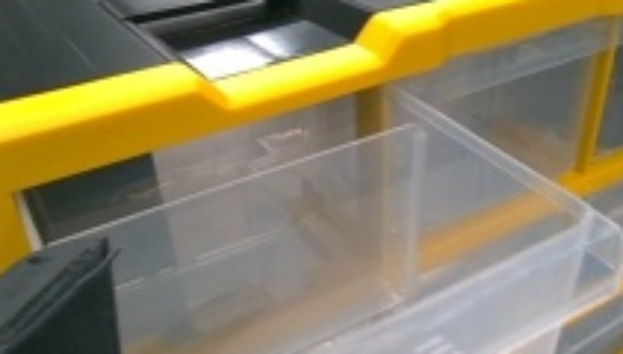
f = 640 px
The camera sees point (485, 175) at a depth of 17.9 centimeters.
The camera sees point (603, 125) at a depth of 30.3 centimeters.
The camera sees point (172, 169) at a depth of 18.8 centimeters.
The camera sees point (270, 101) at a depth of 18.8 centimeters.
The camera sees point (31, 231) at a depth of 15.9 centimeters.
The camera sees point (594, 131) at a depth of 29.9 centimeters.
